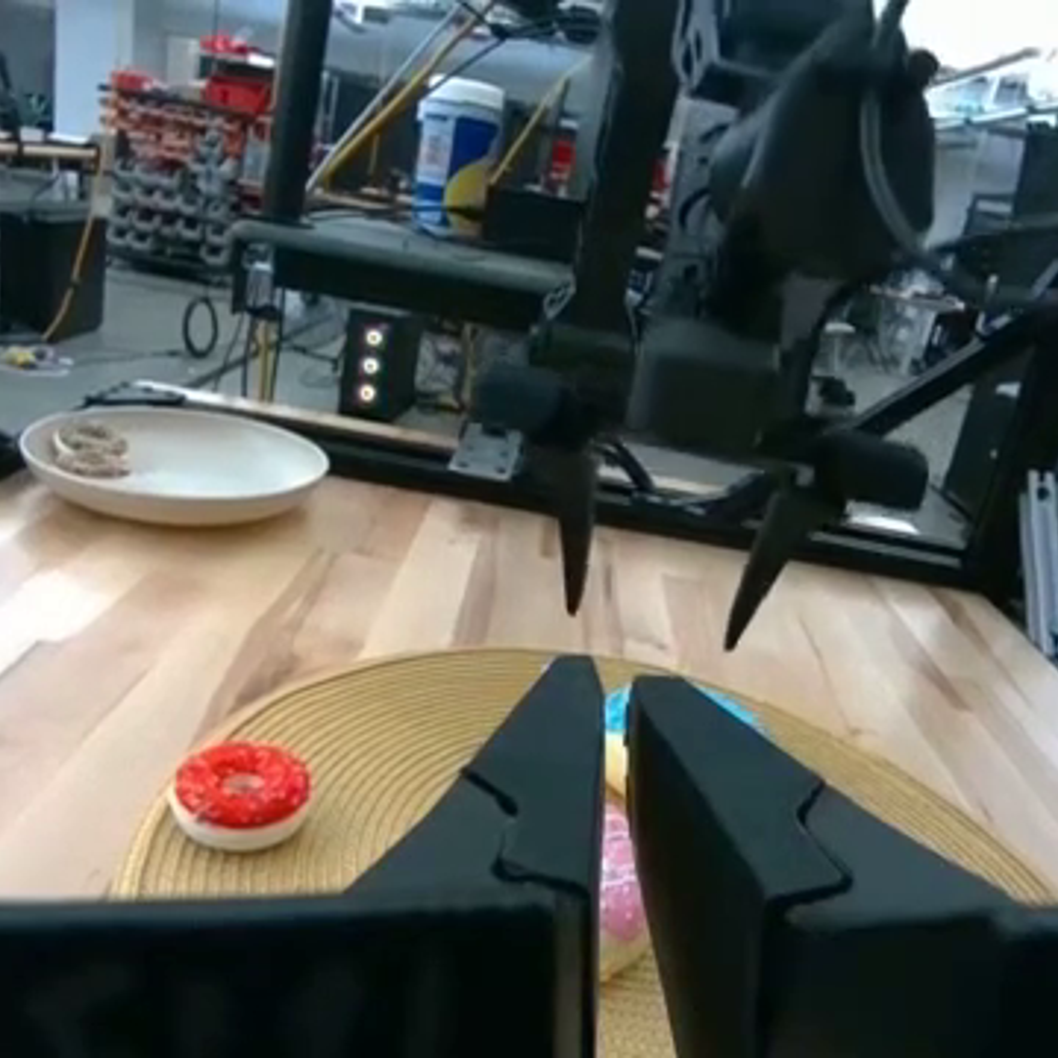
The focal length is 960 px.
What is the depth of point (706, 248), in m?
0.35
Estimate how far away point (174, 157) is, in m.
4.12
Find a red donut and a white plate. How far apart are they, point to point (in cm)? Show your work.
Red donut: at (245, 783), depth: about 33.6 cm
White plate: at (224, 471), depth: about 68.4 cm
Difference across the image: about 18.1 cm
Depth difference = 68.4 - 33.6 = 34.8 cm
Straight-line distance = sqrt(difference across the image^2 + depth difference^2) = sqrt(18.1^2 + 34.8^2) = 39.2 cm
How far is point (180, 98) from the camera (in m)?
4.04
